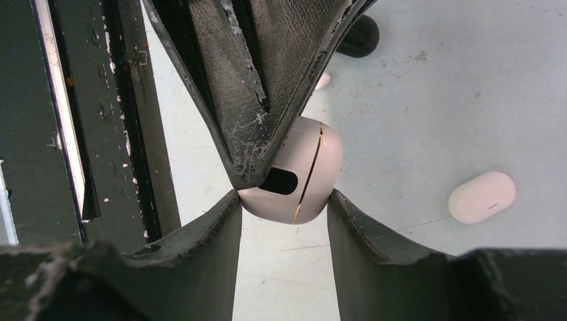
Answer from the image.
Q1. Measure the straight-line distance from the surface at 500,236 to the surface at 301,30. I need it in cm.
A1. 33.2

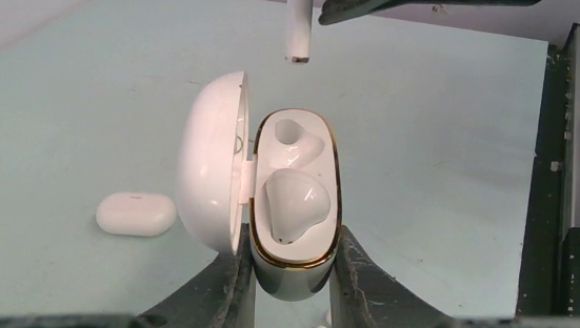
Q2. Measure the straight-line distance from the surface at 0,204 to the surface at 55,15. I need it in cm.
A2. 42.9

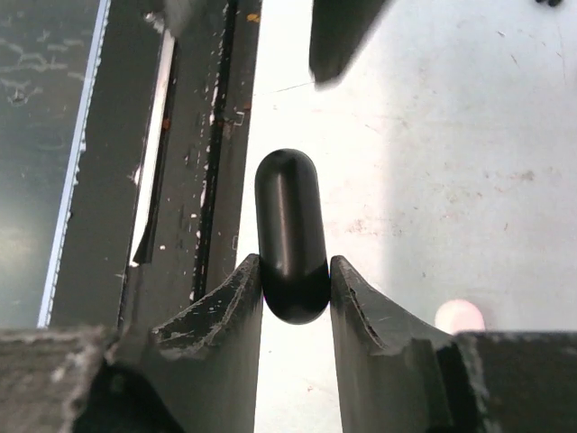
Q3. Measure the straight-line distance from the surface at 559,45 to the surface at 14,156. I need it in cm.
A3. 54.3

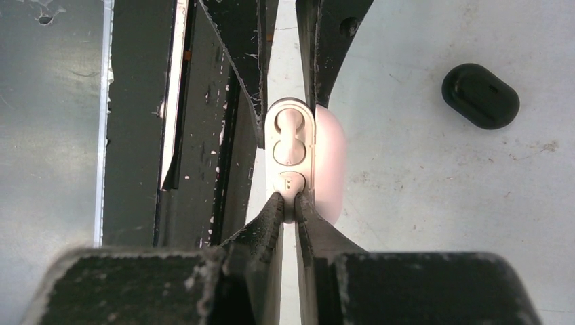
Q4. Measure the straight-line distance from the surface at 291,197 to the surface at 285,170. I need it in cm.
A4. 1.3

